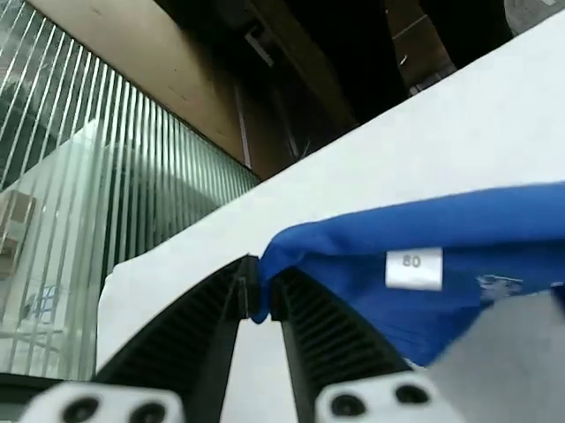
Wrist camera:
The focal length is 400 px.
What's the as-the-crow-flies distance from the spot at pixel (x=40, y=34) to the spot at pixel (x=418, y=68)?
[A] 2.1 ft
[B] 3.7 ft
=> B
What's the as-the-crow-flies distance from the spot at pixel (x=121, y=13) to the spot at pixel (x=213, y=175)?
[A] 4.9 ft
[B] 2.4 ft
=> B
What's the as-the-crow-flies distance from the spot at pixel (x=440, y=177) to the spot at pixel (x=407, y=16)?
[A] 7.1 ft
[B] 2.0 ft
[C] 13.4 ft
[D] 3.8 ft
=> D
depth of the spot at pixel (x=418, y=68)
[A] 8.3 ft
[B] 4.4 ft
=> B
